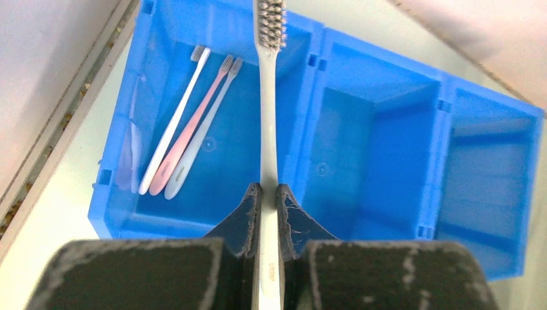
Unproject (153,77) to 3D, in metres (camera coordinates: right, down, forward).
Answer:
(-0.116, -0.074, 0.262)

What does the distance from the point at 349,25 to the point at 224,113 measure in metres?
0.224

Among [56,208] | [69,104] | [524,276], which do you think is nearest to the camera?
[56,208]

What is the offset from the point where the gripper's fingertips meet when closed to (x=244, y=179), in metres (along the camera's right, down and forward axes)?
(-0.037, 0.011, 0.193)

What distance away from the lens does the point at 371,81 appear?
332 mm

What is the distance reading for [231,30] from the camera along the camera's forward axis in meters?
0.281

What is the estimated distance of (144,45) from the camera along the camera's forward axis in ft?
0.706

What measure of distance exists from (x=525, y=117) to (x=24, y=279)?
601 millimetres

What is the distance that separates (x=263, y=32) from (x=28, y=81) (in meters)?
0.262

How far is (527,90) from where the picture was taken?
0.491 metres

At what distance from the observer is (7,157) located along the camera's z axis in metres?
0.279

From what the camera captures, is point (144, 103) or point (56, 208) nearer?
point (144, 103)

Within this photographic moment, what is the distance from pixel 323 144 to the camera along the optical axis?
375 mm

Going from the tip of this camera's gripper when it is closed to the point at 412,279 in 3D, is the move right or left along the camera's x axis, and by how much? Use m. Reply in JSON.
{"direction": "right", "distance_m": 0.017}

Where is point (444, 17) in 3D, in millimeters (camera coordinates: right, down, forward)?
(262, -214, 425)

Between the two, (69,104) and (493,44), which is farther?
(493,44)

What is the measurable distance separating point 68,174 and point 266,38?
0.940 feet

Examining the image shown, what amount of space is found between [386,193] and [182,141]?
0.824ft

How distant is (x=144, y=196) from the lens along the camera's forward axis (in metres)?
0.310

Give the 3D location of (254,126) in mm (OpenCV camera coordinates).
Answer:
(-26, -36, 348)

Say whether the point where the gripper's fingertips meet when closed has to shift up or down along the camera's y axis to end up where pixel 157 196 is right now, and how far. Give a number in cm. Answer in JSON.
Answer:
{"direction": "down", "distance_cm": 2.8}

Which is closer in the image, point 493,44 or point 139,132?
point 139,132

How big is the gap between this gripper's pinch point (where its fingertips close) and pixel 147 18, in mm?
173

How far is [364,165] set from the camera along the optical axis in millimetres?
390

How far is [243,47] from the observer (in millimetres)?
312

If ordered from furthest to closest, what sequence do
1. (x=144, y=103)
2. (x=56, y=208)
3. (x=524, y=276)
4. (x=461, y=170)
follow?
(x=524, y=276) → (x=461, y=170) → (x=56, y=208) → (x=144, y=103)

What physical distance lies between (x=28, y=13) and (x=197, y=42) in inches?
5.75
